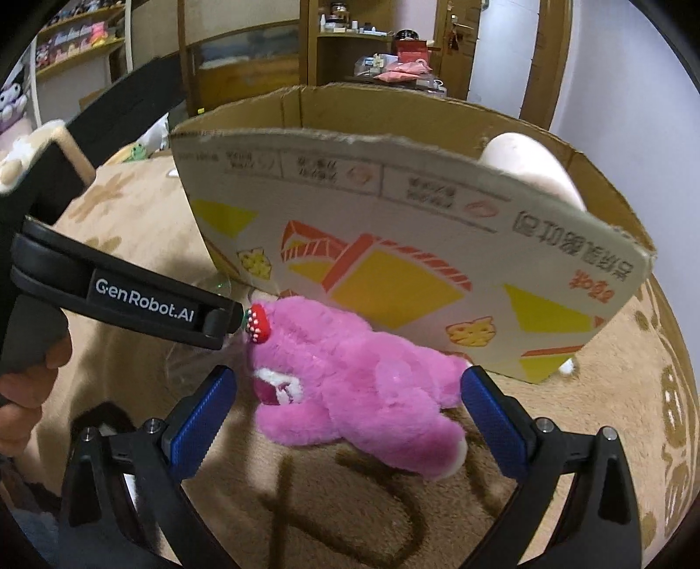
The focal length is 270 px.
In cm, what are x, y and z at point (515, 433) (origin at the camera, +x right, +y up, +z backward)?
(5.0, -4.3, -6.2)

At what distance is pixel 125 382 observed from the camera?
0.12 meters

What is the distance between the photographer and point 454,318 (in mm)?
118

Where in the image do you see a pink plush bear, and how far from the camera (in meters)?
[350, 376], 0.097 meters

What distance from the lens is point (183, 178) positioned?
12.2cm

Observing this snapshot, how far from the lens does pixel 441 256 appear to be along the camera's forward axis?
97 millimetres

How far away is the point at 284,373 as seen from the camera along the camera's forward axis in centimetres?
10.2

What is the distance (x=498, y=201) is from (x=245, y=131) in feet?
0.31

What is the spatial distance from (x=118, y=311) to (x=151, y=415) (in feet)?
0.32

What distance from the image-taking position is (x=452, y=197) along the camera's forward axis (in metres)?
0.08

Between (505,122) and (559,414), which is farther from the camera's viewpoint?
(505,122)

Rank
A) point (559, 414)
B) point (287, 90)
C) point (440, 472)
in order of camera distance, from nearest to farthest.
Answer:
point (440, 472) → point (559, 414) → point (287, 90)

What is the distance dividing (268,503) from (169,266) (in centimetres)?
19.0

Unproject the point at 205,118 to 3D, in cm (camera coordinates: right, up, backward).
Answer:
(-8.7, 10.5, -12.3)

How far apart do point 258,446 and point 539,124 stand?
213.7 centimetres

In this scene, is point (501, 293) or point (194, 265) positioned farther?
point (194, 265)

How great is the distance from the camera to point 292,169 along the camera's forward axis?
0.308 ft

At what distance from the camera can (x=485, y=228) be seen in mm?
80

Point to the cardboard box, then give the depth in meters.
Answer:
(393, 244), 0.103 meters
